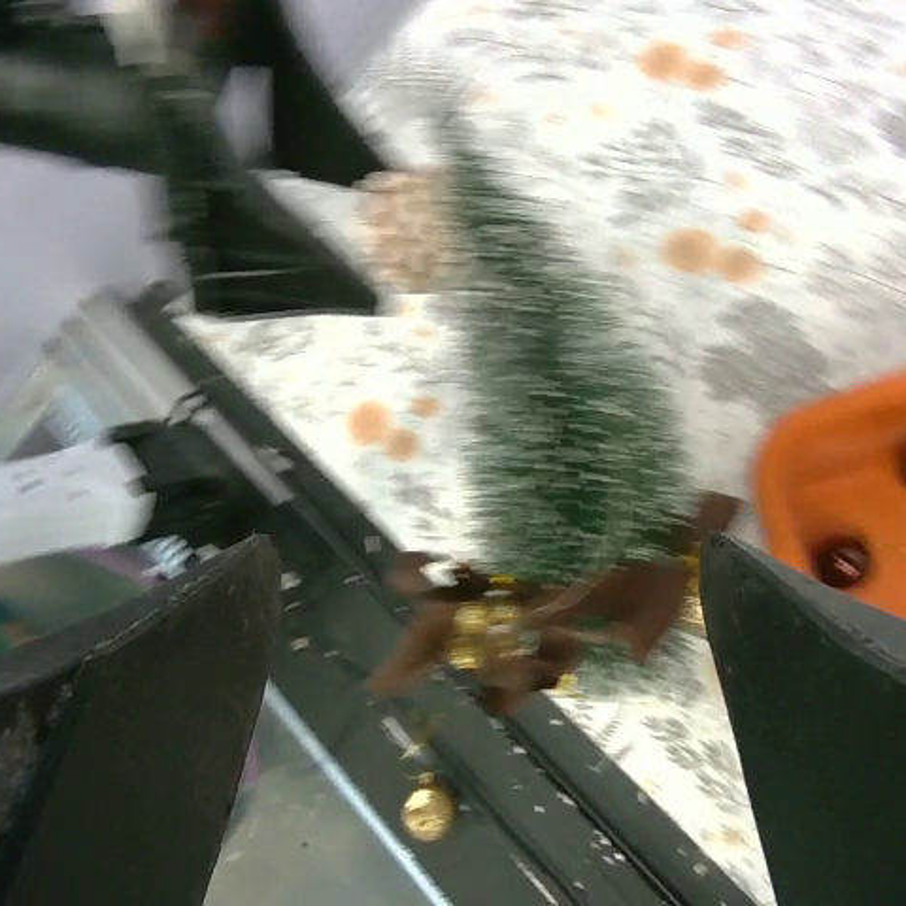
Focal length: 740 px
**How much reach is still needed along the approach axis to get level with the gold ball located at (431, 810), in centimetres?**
6.8cm

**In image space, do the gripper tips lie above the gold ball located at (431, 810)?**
yes

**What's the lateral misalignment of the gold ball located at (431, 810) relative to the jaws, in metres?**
left: 0.044m

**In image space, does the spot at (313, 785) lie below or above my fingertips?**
below

